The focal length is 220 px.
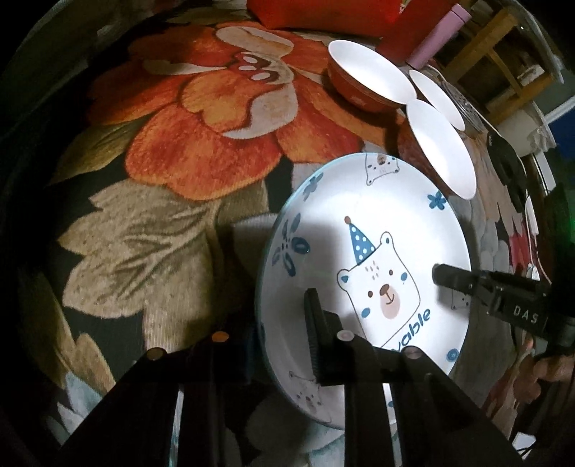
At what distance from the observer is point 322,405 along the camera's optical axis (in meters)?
0.100

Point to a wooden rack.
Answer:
(496, 59)

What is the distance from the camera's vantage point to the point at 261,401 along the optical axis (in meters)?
0.119

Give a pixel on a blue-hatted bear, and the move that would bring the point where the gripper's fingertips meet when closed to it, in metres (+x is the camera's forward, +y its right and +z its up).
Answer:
[373,258], offset (0.021, 0.063, 0.022)

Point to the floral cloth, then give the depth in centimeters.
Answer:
(186, 143), 14.5 centimeters

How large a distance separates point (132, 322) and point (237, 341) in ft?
0.281

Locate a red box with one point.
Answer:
(323,14)

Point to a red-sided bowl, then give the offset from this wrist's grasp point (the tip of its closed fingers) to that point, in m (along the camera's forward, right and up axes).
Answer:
(366, 78), offset (0.067, 0.094, 0.224)

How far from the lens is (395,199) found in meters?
0.156

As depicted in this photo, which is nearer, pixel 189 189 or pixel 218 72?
pixel 189 189

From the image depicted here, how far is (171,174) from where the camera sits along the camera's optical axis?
0.449 feet

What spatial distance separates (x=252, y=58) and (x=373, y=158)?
19.0 cm

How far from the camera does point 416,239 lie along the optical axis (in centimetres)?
16.3

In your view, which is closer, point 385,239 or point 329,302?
point 329,302

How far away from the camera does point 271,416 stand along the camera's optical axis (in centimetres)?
11.7

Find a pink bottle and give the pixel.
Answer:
(438, 32)

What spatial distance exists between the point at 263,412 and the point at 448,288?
7.11 inches

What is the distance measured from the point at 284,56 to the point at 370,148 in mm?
157

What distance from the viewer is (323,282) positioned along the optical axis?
13.6cm

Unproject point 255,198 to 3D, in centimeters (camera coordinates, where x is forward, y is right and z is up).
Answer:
(15.0, -2.2, 2.9)

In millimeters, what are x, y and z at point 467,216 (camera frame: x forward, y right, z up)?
(228, 248, 33)

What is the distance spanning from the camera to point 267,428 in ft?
0.371

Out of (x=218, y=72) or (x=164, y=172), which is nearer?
(x=164, y=172)
